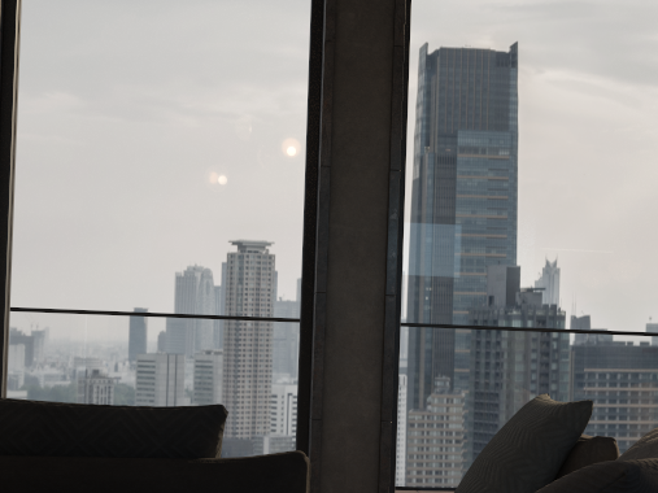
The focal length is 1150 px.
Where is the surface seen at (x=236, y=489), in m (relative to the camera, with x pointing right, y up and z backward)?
(-0.15, -0.38, -1.79)

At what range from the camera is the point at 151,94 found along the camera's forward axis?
19.1ft

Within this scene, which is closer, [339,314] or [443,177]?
[339,314]

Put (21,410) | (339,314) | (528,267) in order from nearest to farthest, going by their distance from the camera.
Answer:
(21,410)
(339,314)
(528,267)

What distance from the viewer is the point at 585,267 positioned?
584 cm

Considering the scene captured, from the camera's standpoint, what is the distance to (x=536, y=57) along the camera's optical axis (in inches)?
234

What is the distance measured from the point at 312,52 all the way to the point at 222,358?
158 centimetres

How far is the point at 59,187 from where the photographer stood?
574 centimetres

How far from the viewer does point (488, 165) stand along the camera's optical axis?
231 inches

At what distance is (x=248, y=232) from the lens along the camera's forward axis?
18.9 feet

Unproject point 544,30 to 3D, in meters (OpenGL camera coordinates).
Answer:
(1.11, 1.11, -5.97)

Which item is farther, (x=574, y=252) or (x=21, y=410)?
(x=574, y=252)

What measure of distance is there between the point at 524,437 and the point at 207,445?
52.2 inches

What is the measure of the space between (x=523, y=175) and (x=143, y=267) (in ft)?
6.46

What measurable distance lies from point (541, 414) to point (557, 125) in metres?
3.16

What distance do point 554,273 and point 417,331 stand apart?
2.54ft

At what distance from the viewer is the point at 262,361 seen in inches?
224

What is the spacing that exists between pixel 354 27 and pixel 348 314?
1.38 metres

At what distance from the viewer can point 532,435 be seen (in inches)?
116

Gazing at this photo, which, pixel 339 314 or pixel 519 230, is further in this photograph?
pixel 519 230

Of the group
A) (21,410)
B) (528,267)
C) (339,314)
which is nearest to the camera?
(21,410)

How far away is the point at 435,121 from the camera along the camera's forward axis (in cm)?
588

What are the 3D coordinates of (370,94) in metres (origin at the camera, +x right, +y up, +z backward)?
(0.20, 0.73, -5.60)
